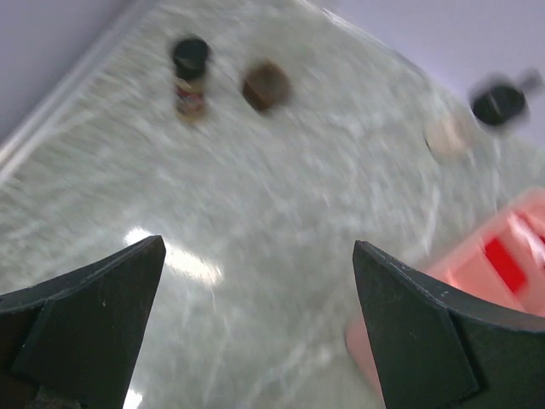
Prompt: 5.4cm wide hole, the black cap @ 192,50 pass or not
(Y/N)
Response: Y

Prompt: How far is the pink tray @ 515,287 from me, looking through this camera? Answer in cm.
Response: 38.8

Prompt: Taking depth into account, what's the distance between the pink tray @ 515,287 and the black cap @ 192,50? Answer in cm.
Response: 44.4

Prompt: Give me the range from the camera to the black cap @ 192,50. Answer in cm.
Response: 31.9

